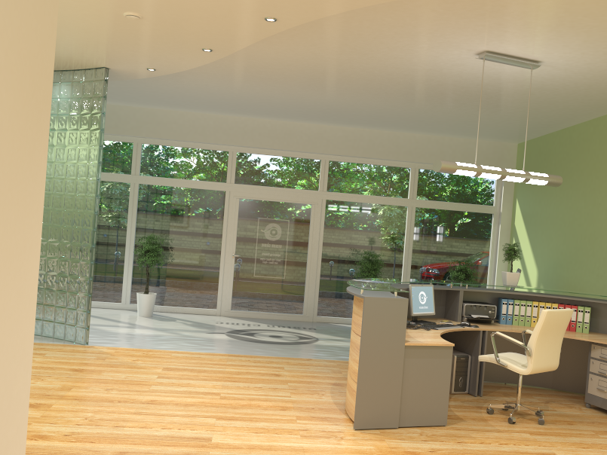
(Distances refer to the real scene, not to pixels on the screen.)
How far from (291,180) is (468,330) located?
19.2 feet

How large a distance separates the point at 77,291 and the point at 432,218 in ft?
21.3

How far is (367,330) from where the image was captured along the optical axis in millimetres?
5322

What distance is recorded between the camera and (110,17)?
20.1ft

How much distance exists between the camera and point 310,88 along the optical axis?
9020mm

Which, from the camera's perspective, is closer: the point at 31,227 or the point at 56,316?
the point at 31,227

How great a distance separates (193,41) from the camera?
6.67 metres

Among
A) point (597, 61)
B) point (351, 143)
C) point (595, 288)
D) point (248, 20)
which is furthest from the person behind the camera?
point (351, 143)

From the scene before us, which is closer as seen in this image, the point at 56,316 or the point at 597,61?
the point at 597,61

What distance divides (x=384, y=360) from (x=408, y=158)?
23.2 ft

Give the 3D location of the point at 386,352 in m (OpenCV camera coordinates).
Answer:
(0.67, 1.02, 5.38)

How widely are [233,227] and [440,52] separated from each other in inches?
233

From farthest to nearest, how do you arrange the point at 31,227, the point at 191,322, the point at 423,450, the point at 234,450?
the point at 191,322 > the point at 423,450 > the point at 234,450 > the point at 31,227

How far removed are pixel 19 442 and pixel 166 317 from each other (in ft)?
27.1

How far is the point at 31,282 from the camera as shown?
2.90 m

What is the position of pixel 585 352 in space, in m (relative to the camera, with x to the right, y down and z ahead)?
(3.14, 1.39, 7.31)

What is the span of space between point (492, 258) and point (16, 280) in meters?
10.5

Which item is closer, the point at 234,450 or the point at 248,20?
the point at 234,450

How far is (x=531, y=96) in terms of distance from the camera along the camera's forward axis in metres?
8.41

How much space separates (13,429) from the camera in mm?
2806

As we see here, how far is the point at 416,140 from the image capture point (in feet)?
39.3

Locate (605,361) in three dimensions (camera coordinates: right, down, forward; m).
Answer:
(2.99, 1.32, 6.49)

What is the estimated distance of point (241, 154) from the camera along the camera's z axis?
38.9 feet
